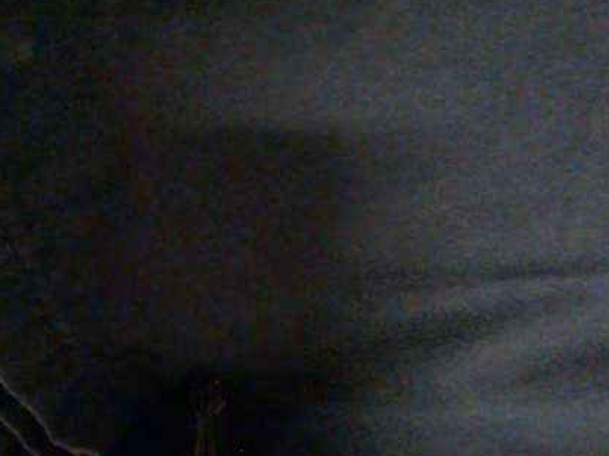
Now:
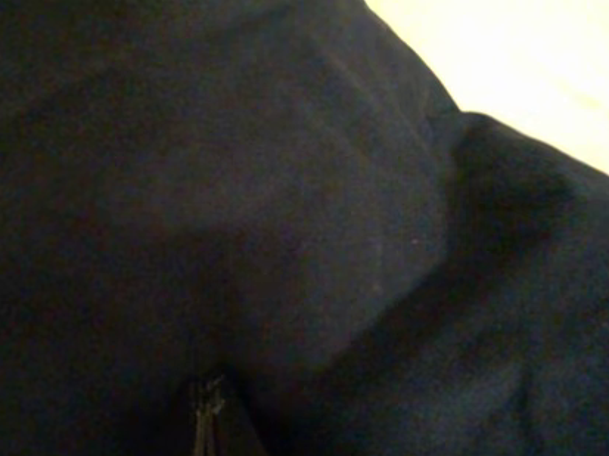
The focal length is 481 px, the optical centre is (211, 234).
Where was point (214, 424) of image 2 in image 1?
on the gripper
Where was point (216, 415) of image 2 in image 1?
on the gripper
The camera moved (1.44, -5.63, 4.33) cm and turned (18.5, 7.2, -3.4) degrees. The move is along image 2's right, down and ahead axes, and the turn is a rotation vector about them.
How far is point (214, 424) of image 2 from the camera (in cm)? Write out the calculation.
In image 1: it moves with the camera, so can't triangulate
Depth ≈ 7.4 cm
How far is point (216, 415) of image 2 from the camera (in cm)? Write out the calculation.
In image 1: it moves with the camera, so can't triangulate
Depth ≈ 7.7 cm
